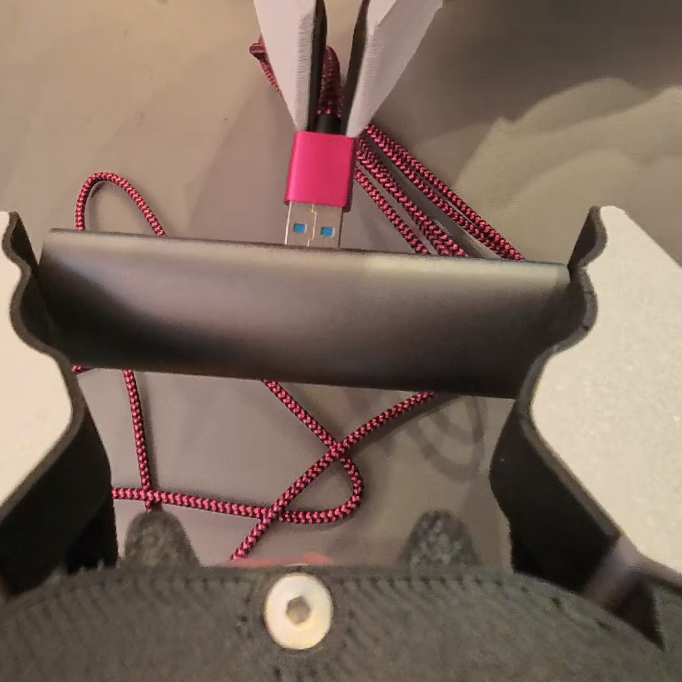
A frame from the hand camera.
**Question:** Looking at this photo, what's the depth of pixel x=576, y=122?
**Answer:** 8.7 in.

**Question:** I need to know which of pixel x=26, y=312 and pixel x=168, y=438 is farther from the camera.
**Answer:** Pixel x=168, y=438.

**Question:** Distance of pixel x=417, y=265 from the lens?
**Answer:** 4.5 in.

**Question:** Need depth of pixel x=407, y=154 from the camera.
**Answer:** 8.5 in.

